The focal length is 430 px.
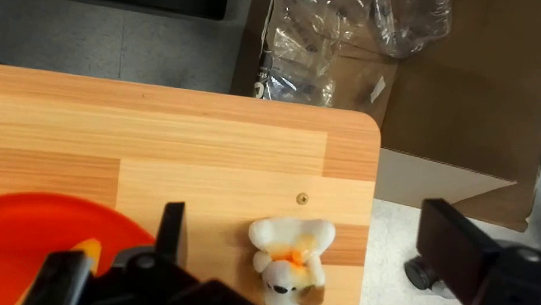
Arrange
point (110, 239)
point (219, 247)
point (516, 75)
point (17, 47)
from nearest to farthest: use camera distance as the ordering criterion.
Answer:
point (110, 239)
point (219, 247)
point (516, 75)
point (17, 47)

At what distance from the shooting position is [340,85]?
34.62 inches

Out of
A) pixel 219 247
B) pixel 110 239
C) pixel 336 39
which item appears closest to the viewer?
pixel 110 239

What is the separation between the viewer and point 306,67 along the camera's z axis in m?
0.821

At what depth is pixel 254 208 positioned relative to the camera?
0.912ft

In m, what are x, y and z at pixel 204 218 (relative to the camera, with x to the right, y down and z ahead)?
(-0.042, 0.042, 0.269)

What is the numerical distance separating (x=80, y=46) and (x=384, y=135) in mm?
604

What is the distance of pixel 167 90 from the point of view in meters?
0.259

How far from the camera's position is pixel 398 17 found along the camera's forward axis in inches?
34.59

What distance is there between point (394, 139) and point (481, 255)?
0.767 m

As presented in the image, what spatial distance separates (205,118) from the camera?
267mm

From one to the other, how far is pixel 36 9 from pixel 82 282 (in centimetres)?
78.0

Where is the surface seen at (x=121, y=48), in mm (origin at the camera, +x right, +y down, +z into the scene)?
(-271, -189, 771)

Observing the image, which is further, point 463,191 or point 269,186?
point 463,191

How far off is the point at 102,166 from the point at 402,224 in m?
0.785

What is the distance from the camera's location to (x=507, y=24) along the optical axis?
68.4 centimetres

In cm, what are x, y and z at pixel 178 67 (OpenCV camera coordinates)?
(-17.3, -15.9, 80.4)

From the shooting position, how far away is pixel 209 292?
8.8 centimetres

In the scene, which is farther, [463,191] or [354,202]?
[463,191]

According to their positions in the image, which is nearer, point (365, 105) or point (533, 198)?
point (533, 198)

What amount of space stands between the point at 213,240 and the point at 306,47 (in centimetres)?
63.6

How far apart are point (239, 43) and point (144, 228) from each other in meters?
0.632

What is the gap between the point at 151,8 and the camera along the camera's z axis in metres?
0.786
